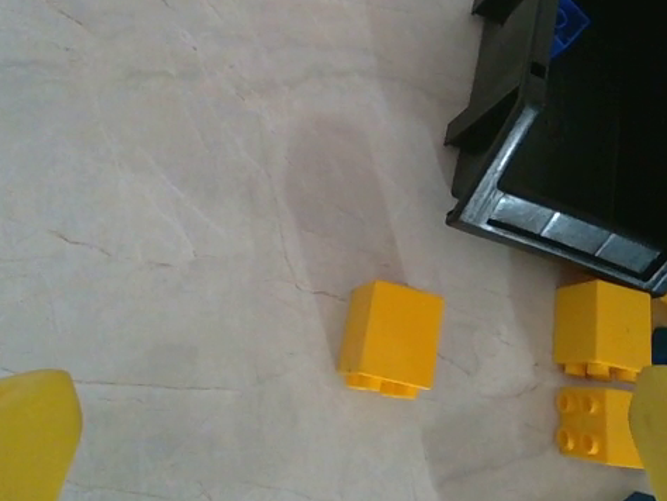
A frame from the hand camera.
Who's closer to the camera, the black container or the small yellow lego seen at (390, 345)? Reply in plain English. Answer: In the depth comparison of the black container and the small yellow lego seen at (390, 345), the closer one is the small yellow lego.
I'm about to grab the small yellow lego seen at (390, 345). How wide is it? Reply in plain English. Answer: From the image, the width of the small yellow lego seen at (390, 345) is estimated at 1.6 inches.
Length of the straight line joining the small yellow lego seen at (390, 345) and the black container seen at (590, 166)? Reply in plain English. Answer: The Euclidean distance from the small yellow lego seen at (390, 345) to the black container seen at (590, 166) measures 6.9 inches.
